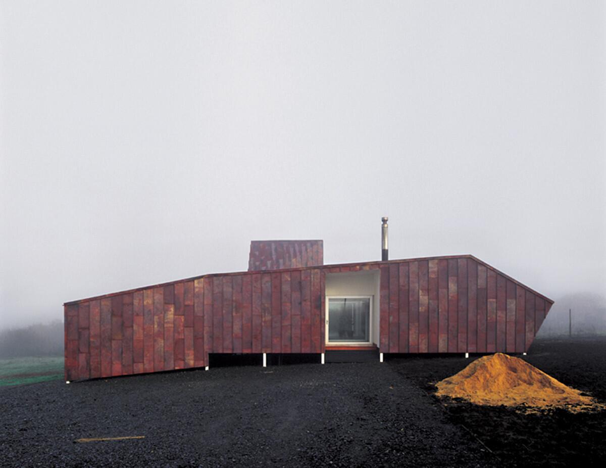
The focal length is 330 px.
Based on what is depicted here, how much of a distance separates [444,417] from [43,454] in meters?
7.76

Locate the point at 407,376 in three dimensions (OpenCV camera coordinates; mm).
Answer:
(3290, 4464, 10414)

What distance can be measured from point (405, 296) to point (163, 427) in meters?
9.06

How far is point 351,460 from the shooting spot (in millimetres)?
5355

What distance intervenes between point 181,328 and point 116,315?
222 centimetres

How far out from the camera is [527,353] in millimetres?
13430

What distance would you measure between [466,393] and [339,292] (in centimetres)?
658

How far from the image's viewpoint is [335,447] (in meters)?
5.85

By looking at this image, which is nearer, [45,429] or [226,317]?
[45,429]

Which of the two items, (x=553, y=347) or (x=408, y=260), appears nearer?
(x=408, y=260)

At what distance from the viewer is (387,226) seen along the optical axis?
1571 centimetres

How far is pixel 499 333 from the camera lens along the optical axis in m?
12.6

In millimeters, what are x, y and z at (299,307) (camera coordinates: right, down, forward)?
(-123, 2730, 12406)

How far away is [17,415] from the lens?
8336 mm

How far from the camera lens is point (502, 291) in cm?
1268

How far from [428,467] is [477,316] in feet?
29.1

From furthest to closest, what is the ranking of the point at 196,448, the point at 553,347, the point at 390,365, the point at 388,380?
the point at 553,347, the point at 390,365, the point at 388,380, the point at 196,448

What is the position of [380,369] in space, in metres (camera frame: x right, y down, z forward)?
(2.67, 4.65, 11.41)

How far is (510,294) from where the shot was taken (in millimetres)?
12672

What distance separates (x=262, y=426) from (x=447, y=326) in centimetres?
853

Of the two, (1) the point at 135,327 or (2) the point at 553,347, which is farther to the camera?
(2) the point at 553,347

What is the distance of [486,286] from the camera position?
12.7 meters

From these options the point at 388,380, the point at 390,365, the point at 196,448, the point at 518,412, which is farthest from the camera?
the point at 390,365
